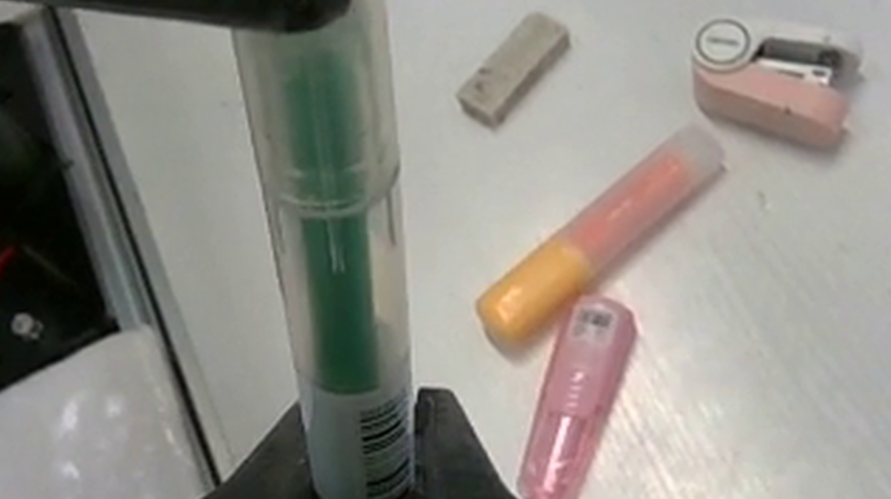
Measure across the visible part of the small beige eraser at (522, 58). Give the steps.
Real size ~ 5.9 cm
Endpoints: (471, 116), (558, 19)
Apparent size = sqrt((558 - 471)**2 + (116 - 19)**2) = 130 px
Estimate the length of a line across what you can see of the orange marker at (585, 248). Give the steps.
Real size ~ 12.0 cm
Endpoints: (489, 331), (713, 138)
Apparent size = sqrt((713 - 489)**2 + (331 - 138)**2) = 296 px
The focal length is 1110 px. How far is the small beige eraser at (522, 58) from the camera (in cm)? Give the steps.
Distance from the camera = focal length * real size / apparent size = 1110 * 5.9 / 130 = 50.4 cm
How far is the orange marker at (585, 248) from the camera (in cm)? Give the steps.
Distance from the camera = focal length * real size / apparent size = 1110 * 12.0 / 296 = 45.0 cm
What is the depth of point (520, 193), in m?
0.468
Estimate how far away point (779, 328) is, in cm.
41.6
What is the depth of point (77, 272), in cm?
50.6
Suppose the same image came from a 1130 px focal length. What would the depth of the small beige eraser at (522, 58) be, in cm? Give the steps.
Distance from the camera = focal length * real size / apparent size = 1130 * 5.9 / 130 = 51.3 cm
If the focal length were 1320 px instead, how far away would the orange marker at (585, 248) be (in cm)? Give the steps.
Distance from the camera = focal length * real size / apparent size = 1320 * 12.0 / 296 = 53.5 cm
